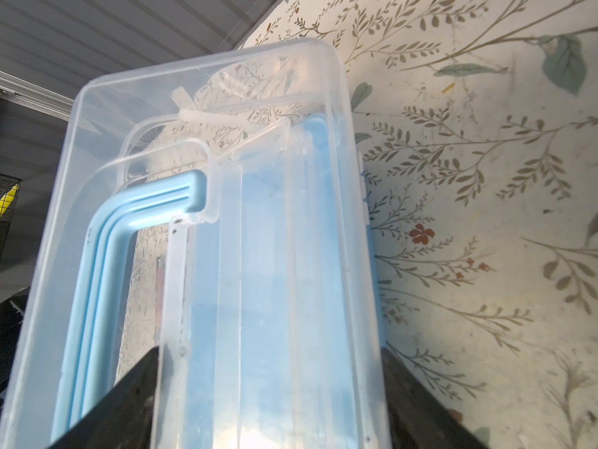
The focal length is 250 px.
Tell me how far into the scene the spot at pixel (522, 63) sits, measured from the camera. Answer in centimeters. 16.6 centimeters
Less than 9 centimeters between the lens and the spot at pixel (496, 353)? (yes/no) No
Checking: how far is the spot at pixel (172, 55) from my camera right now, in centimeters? 49.7 centimeters
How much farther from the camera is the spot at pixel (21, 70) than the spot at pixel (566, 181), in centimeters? 37.0 centimeters
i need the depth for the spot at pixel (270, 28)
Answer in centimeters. 36.6 centimeters
